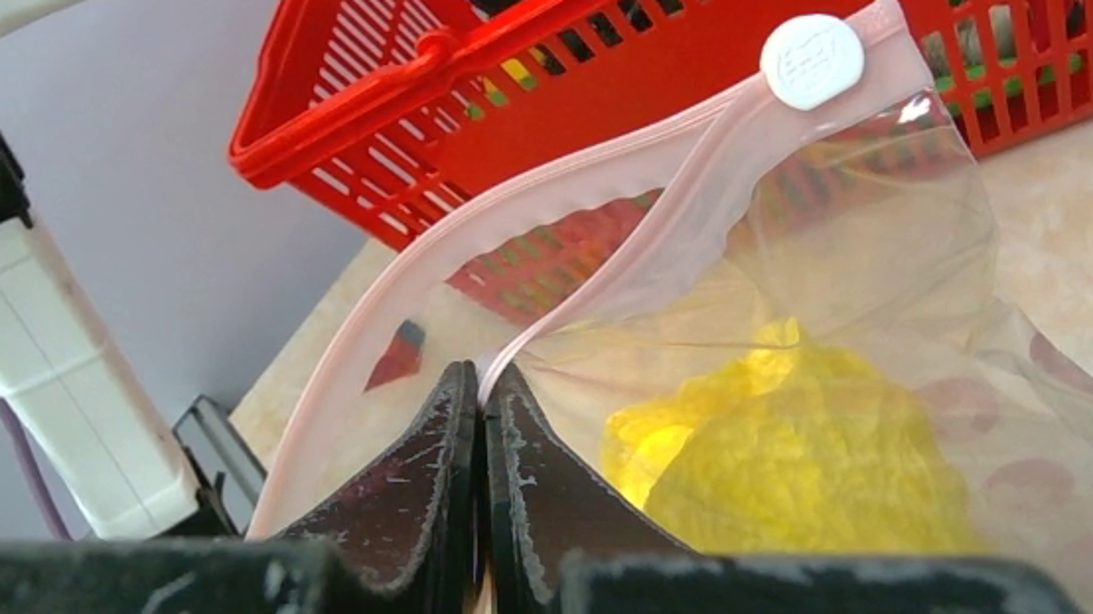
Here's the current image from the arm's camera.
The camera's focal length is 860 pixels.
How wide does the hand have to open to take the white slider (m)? about 0.016m
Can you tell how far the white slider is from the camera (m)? about 0.142m
